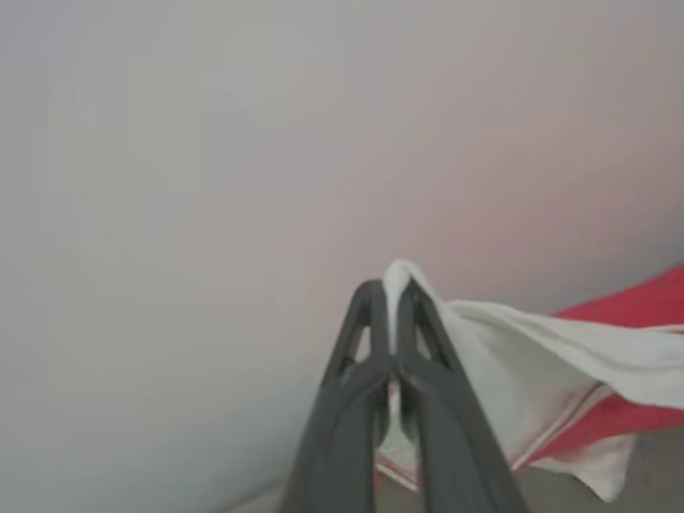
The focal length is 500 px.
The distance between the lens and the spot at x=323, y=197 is 34.6 centimeters.
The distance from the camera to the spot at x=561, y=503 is 25.0 centimeters.
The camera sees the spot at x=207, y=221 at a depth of 34.6 centimeters.
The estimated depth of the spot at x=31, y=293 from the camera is 36.8 centimeters.
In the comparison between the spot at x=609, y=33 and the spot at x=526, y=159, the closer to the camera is the spot at x=609, y=33.
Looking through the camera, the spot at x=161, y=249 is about 35.4 centimeters away.
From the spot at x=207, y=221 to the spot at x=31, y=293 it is 13.6 centimeters.
